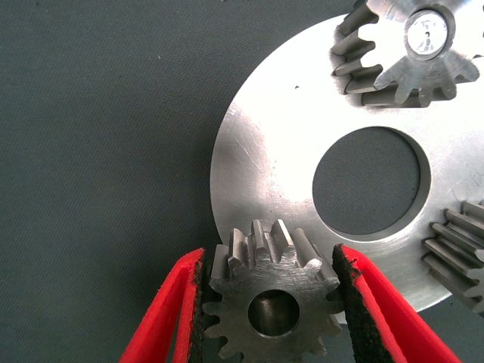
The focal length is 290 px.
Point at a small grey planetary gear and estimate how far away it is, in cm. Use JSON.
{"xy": [269, 302], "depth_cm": 9.0}
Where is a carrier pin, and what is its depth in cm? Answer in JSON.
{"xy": [425, 32], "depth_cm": 8.2}
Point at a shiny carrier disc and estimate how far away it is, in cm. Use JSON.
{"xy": [272, 143], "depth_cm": 11.5}
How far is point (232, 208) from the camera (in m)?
0.12
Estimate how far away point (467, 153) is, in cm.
11.7
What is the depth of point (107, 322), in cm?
14.0
